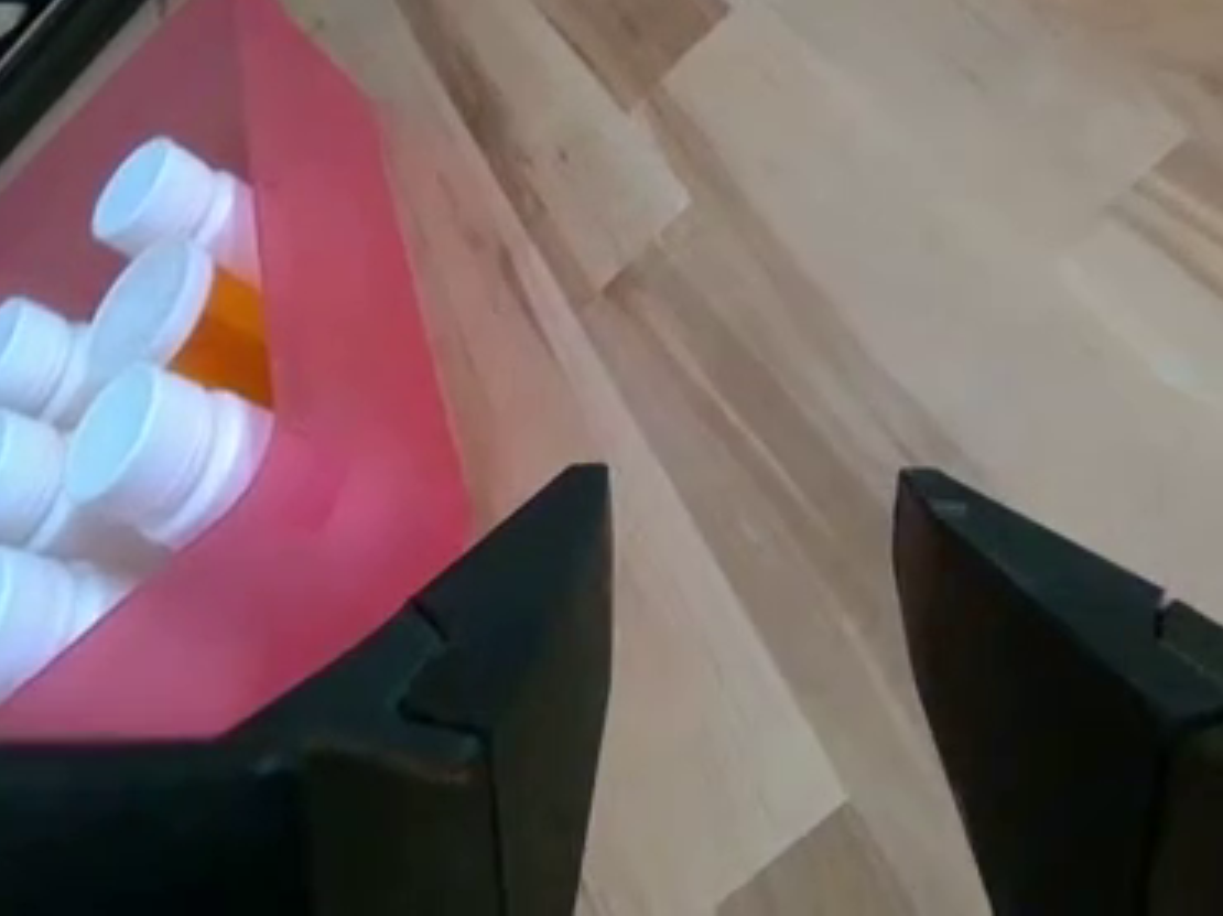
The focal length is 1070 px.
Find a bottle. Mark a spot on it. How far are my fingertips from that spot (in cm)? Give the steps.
Where the fingertips would meet: at (768, 501), depth: about 10.9 cm
Bottle: at (166, 451), depth: about 24.9 cm
Ahead = object depth - fingertip depth = 24.9 - 10.9 = 14.0 cm
Right of the fingertips: about -12.7 cm
Down from the fingertips: about 1.2 cm
Straight-line distance = sqrt(ahead^2 + right^2 + down^2) = sqrt(14.0^2 + (-12.7)^2 + 1.2^2) = 18.9 cm
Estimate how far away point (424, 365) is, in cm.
30.8
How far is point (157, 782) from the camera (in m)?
0.034
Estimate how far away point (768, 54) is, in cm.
29.3
